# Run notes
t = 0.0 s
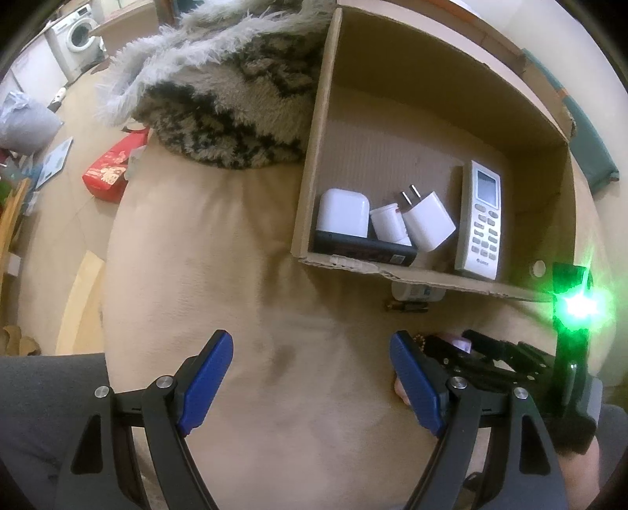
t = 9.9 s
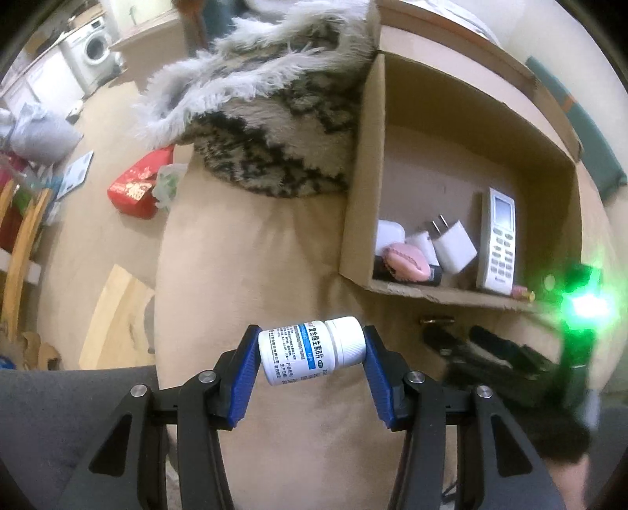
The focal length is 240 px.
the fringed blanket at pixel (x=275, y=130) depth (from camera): 7.5 inches.
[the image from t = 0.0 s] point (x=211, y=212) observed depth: 7.5 inches.
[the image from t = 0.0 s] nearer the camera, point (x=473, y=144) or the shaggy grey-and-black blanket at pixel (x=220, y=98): The shaggy grey-and-black blanket at pixel (x=220, y=98).
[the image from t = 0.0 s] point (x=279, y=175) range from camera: 8.1 inches.
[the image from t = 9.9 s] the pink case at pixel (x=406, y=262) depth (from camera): 6.7 inches.
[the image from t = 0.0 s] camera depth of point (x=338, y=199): 7.3 inches.
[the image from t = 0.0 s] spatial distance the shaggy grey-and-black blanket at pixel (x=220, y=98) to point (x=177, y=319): 7.1 inches.
